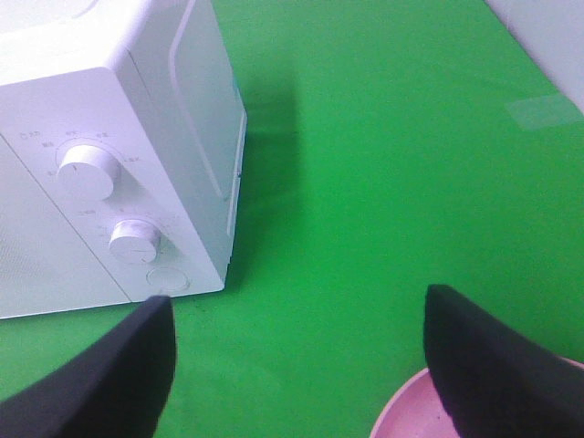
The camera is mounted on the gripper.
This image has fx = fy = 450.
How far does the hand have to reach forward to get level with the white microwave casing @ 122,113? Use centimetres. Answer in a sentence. To be level with the white microwave casing @ 122,113, the gripper must still advance 18.8 cm.
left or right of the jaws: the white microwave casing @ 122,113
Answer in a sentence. To line up with the white microwave casing @ 122,113, the gripper must shift left.
